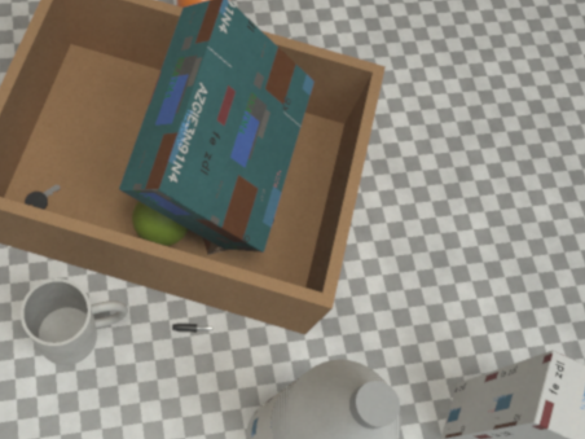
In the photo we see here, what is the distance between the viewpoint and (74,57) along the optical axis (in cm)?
86.4

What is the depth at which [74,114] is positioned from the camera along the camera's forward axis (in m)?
0.833

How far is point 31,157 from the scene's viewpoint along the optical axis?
2.624 feet

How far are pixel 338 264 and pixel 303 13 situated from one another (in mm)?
427

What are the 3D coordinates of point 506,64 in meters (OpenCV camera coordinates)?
(0.295, -0.216, 1.001)

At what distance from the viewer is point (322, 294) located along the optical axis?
2.252 feet

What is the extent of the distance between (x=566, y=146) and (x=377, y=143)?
0.259m

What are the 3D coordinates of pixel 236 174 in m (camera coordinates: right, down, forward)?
(-0.056, -0.045, 0.675)

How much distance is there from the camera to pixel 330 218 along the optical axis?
2.565 feet

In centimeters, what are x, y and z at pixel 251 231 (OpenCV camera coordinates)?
(-4.2, 1.2, 69.6)

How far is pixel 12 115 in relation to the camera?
72.6cm

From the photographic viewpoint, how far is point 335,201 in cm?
78.2

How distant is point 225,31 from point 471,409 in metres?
0.461

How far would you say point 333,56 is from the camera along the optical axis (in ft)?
2.622

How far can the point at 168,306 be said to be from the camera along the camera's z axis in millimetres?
770

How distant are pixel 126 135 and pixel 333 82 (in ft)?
0.861
